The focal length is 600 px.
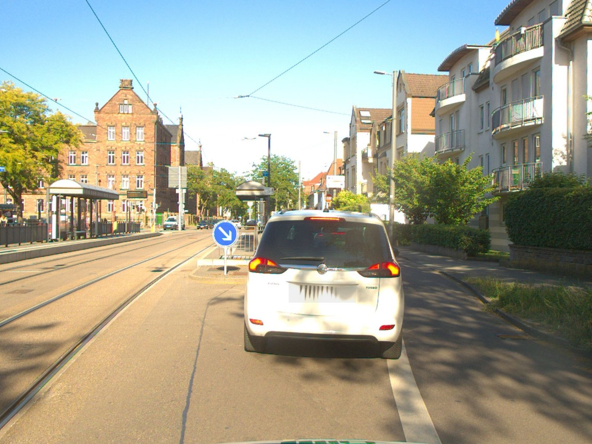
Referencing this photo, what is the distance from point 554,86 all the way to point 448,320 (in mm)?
18754

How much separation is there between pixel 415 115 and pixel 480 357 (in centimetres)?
4477

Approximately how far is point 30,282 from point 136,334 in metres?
7.79

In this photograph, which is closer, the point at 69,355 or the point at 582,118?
the point at 69,355

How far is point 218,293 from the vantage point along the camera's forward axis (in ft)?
40.7

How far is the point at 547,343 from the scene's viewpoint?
26.1ft

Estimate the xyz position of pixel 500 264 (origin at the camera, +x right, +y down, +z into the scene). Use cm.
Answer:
(672, 134, 1964)

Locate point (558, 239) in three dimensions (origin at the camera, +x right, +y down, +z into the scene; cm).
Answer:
(717, 46, 1631)

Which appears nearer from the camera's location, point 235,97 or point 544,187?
point 544,187

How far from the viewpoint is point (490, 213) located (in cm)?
3156

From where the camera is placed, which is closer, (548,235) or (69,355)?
(69,355)

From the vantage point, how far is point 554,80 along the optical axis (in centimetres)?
2492

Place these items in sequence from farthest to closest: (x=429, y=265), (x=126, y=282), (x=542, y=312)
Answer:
1. (x=429, y=265)
2. (x=126, y=282)
3. (x=542, y=312)

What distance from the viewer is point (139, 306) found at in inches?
415

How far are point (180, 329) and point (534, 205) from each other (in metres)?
12.7

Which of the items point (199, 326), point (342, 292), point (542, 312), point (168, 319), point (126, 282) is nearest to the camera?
point (342, 292)

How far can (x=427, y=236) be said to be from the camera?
2820 cm

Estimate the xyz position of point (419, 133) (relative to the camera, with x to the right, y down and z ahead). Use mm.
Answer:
(10339, -7031, 49796)

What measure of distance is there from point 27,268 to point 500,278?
14069mm

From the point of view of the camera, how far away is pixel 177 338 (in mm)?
7709

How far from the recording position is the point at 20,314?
383 inches

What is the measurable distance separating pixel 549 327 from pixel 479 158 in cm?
2720

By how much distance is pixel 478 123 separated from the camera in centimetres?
3454
